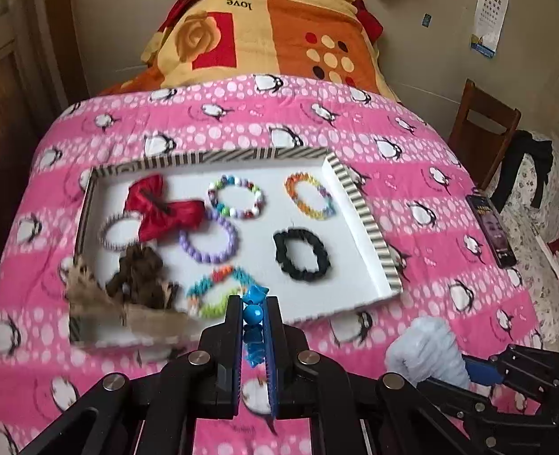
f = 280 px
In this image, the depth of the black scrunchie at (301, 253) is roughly 312 millimetres.
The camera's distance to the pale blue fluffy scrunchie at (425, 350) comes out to 144 millimetres.
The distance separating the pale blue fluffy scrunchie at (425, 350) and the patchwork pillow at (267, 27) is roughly 616 millimetres.
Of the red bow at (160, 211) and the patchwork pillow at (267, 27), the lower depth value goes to the red bow.
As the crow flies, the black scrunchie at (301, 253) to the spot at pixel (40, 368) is 317 millimetres.
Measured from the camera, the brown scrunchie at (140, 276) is 235 millimetres away.
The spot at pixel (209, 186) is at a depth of 337 millimetres.
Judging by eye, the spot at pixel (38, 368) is 169 millimetres from the camera.
